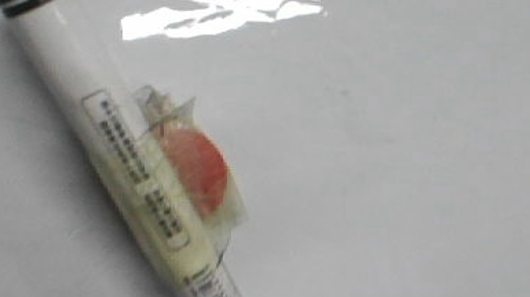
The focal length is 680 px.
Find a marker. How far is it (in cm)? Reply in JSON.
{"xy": [39, 2], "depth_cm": 12.9}
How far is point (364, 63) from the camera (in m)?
0.183
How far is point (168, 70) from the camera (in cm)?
17.0
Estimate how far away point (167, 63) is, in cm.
17.0
